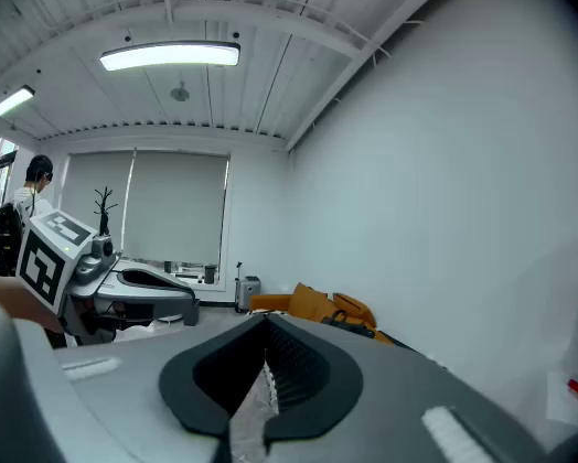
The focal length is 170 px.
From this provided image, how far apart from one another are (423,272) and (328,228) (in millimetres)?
1021

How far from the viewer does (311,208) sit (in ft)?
6.88

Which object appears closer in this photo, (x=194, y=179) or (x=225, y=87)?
(x=225, y=87)

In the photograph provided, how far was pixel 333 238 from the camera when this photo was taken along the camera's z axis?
1.63 m

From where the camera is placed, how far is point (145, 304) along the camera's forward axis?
122 mm

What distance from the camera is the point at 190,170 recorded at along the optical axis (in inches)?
99.74

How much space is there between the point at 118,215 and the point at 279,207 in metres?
2.94

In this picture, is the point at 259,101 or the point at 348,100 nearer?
the point at 348,100

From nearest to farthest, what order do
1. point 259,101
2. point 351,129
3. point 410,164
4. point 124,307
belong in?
point 124,307
point 410,164
point 351,129
point 259,101

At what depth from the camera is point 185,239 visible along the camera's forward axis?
2.48 m

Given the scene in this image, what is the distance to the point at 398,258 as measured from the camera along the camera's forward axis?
961 mm

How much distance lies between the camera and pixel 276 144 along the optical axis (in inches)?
110.22

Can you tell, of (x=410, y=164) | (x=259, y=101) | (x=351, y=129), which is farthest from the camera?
(x=259, y=101)

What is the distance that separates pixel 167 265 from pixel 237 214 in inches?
60.00

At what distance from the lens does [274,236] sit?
2.77 meters

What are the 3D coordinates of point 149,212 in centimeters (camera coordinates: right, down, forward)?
(-237.6, -35.5, 228.4)

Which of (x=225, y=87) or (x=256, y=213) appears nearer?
(x=225, y=87)

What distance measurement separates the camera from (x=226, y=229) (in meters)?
2.57

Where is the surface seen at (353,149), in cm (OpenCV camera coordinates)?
(61.1, -76.2, 144.6)

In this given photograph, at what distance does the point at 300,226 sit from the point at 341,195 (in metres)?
0.87

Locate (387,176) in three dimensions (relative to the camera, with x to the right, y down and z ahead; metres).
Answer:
(0.705, -0.386, 1.091)

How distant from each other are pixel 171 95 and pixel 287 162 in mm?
2081

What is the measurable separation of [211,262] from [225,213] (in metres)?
0.88
